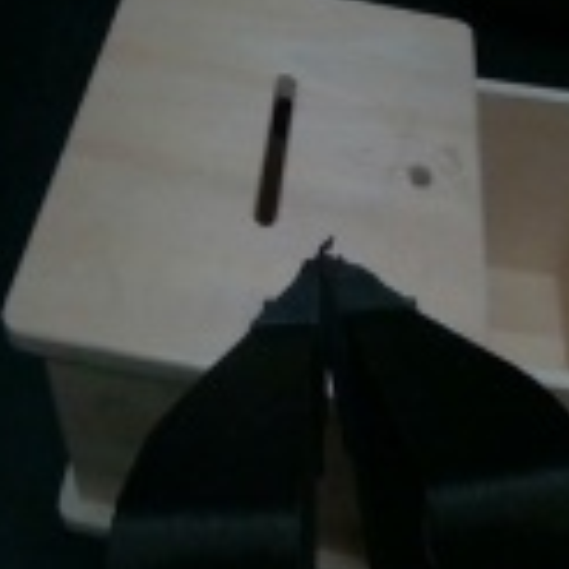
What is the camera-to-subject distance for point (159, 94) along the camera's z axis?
10.58 inches

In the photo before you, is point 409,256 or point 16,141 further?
point 16,141

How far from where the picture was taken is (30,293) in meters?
0.225

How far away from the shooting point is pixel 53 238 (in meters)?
0.234

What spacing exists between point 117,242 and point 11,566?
0.396 feet

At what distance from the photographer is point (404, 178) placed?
25.6 cm

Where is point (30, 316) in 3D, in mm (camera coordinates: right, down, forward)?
(-76, 7, 221)

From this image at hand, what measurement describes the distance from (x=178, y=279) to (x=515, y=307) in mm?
182

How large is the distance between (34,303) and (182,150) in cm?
6.4

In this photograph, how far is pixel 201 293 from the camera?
0.228 meters

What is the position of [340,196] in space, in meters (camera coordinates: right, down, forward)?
(0.019, -0.023, 0.249)

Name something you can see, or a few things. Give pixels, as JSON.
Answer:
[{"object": "pale wooden box", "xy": [256, 164]}]

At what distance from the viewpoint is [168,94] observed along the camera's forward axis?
26.9 cm

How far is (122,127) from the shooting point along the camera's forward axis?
0.850 feet

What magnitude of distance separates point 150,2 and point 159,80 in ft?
0.124

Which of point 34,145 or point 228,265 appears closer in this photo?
point 228,265

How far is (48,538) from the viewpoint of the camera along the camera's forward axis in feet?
0.984
